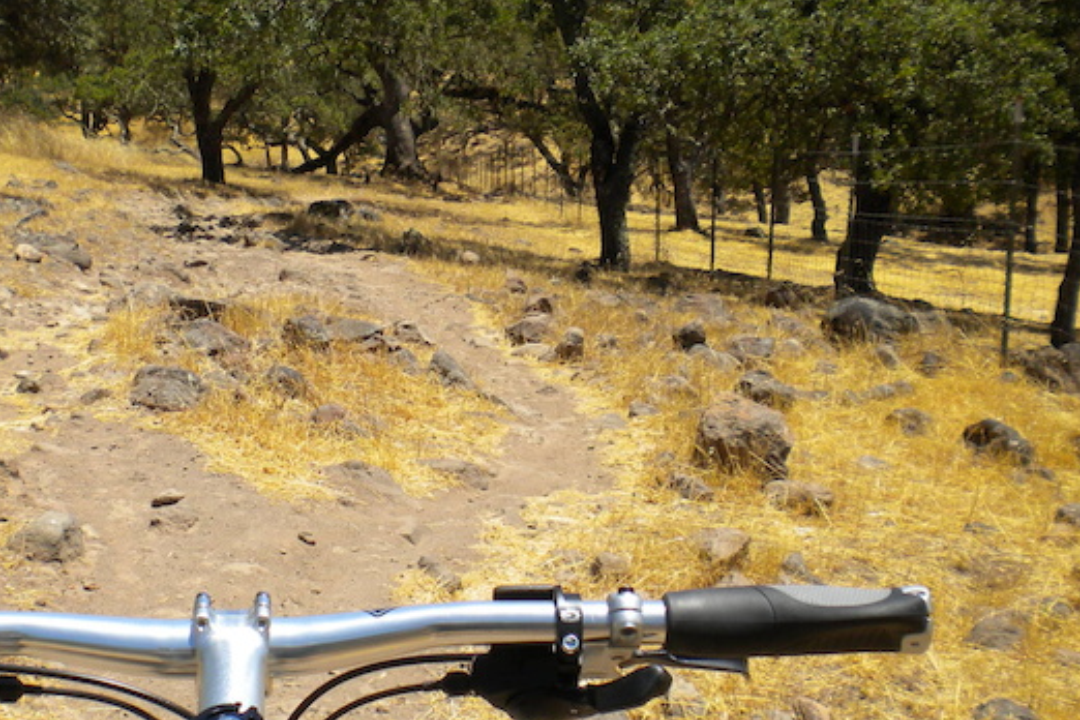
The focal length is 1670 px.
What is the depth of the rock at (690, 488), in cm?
565.0
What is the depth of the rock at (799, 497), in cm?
601.3
